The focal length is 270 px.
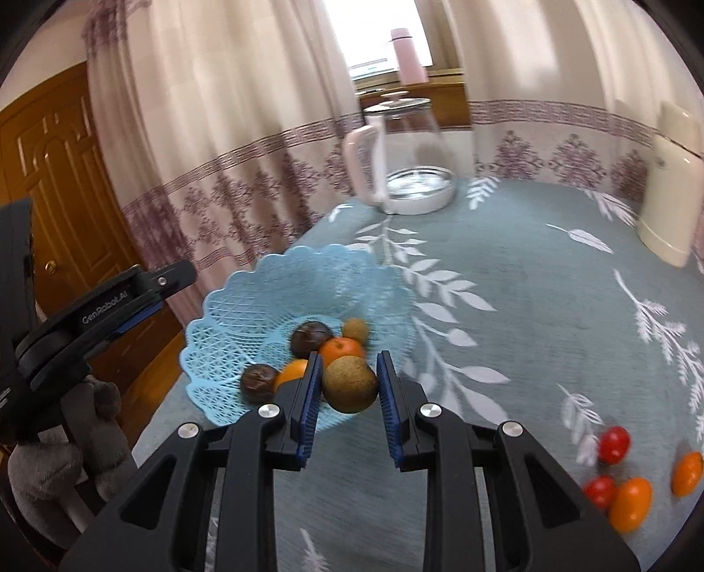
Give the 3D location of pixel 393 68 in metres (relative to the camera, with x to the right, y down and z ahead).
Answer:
(0.128, -0.646, 0.588)

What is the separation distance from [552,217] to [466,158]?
0.285m

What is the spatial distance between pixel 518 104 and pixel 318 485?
67.8 cm

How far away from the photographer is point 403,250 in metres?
0.355

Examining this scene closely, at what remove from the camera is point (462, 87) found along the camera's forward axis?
0.429 meters

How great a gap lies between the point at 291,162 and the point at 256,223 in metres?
0.244

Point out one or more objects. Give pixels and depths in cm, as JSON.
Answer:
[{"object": "brown fruit", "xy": [350, 383], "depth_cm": 10.9}, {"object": "blue basket", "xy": [228, 308], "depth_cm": 27.9}]

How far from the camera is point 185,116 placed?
0.699 m

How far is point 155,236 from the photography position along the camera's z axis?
112.6cm

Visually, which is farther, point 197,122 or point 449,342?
point 197,122

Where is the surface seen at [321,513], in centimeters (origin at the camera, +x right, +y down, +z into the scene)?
(-1.9, 15.5, 14.0)

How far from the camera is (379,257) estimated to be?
355 millimetres

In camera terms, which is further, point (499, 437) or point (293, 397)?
point (293, 397)

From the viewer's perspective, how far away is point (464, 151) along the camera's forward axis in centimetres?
52.8

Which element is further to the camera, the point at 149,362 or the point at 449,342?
the point at 149,362

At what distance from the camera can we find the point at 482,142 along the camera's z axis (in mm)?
447

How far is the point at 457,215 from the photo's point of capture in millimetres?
396

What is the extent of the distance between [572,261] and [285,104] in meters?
0.694
